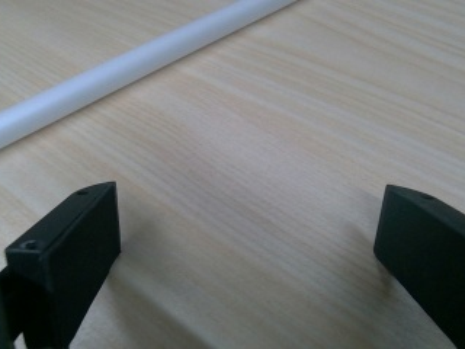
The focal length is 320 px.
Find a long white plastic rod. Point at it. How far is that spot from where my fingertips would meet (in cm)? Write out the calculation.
Where the fingertips would meet: at (240, 192), depth ≈ 11.2 cm
Long white plastic rod: at (9, 125), depth ≈ 11.6 cm
Ahead = object depth - fingertip depth = 11.6 - 11.2 = 0.4 cm
Right of the fingertips ≈ -8.5 cm
Down from the fingertips ≈ -2.4 cm
Total distance = √(ahead² + right² + down²) = √(0.4² + (-8.5)² + (-2.4)²) = 8.8 cm
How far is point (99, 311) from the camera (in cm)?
9.2
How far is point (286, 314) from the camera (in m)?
0.092
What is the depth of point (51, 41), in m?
0.147
